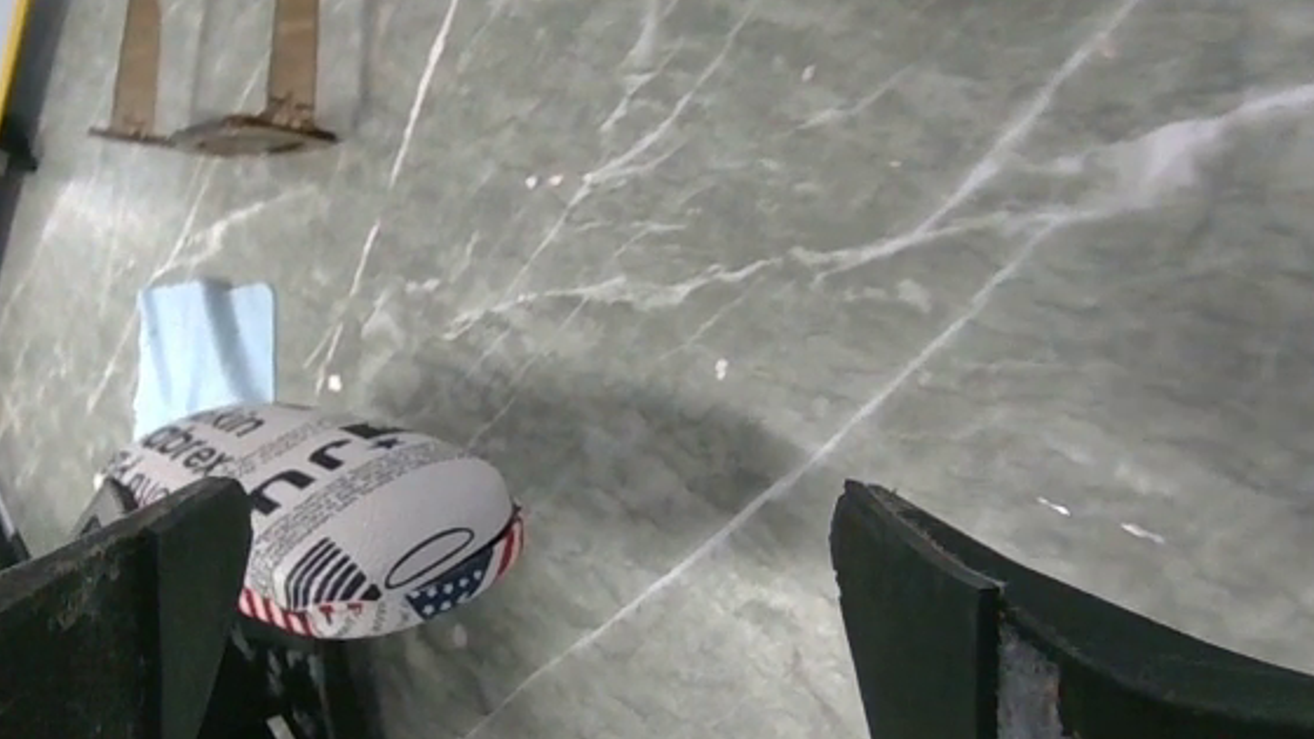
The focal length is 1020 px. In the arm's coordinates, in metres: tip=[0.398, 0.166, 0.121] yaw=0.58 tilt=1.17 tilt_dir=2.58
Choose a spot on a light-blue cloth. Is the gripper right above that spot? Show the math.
Light-blue cloth: pixel (205, 317)
Where the gripper would land: (900, 504)
Error right in the image: about -0.325 m
Error up in the image: about 0.083 m
Image right, in the arm's axes = (cos(yaw), sin(yaw)) = (cos(0.58), sin(0.58)) = (0.836, 0.548)
Image up, in the arm's axes = (-sin(yaw), cos(yaw)) = (-0.548, 0.836)
Move = error right * image right + error up * image up = -0.325 * (0.836, 0.548) + 0.083 * (-0.548, 0.836) = (-0.317, -0.109) m
New position = tip + move = (0.398, 0.166) + (-0.317, -0.109) = (0.081, 0.057) m
Distance to move = sqrt((-0.317)^2 + (-0.109)^2) = 0.335 m
Lined up (within 0.02 m)? 0.335 >= 0.02, so no
